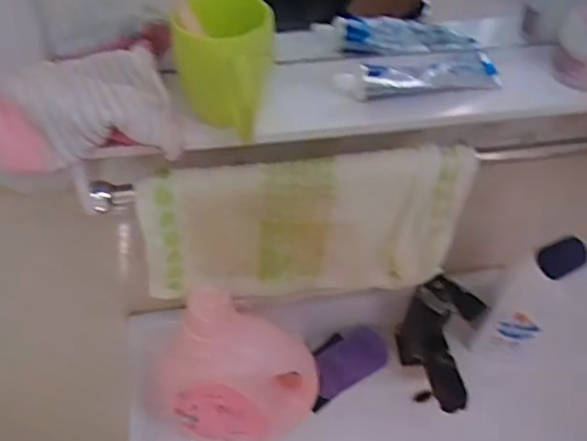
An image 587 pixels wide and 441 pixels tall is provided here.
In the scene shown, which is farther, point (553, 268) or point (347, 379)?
point (347, 379)

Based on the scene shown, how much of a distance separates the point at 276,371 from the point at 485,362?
339 millimetres

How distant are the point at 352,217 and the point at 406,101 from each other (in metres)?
0.142

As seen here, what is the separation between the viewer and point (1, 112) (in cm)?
49.9

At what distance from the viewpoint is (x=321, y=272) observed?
70.8cm

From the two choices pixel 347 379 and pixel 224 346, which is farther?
pixel 347 379

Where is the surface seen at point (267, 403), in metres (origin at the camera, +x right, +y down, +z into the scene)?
(-0.031, 0.220, 0.748)

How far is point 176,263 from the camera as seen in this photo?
0.646 metres

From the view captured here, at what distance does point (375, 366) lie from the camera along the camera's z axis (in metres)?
0.905

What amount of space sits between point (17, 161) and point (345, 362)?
0.562 meters

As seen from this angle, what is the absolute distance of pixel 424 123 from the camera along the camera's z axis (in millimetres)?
588

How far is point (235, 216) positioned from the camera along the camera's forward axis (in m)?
0.619

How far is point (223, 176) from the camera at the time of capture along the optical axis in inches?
23.54

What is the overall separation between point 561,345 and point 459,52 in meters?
0.441

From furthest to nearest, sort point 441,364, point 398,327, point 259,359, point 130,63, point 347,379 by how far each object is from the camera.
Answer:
point 398,327
point 347,379
point 441,364
point 259,359
point 130,63

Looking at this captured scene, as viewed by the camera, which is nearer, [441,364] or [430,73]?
[430,73]

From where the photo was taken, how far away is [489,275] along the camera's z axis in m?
0.951

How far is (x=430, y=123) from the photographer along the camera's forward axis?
0.589 metres

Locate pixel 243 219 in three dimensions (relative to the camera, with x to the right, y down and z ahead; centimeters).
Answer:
(-5.0, -0.1, 62.4)

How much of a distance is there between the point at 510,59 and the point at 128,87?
1.233 feet

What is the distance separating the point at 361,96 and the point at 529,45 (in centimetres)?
20.0

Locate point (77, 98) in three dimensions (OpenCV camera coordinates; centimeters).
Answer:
(-17.4, -9.8, 50.2)

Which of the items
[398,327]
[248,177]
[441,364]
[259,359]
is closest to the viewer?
[248,177]
